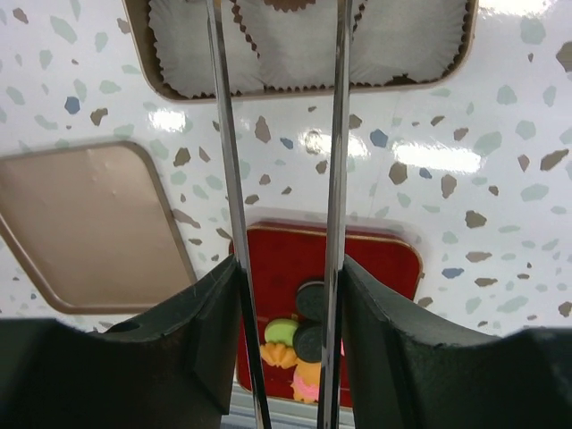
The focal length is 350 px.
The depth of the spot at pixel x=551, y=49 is 8.8 inches.
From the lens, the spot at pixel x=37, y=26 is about 10.0 inches away.
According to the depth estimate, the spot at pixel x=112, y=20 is 9.6 inches from the camera.
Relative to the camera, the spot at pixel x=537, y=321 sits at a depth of 13.2 inches.
